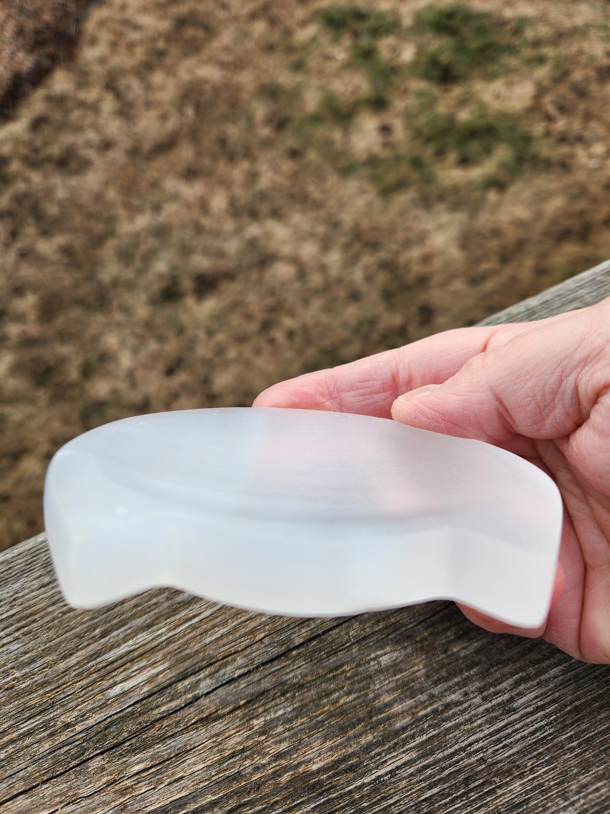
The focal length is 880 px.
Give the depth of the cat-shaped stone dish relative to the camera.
21.9 cm
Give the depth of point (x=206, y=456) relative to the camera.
22.1 cm
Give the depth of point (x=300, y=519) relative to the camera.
21.8 cm
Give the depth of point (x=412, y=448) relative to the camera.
22.4 cm
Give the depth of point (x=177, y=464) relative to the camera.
21.8 cm
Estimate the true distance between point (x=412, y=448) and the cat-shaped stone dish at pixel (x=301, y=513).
3.3 cm
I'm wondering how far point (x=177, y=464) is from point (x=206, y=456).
0.8 cm
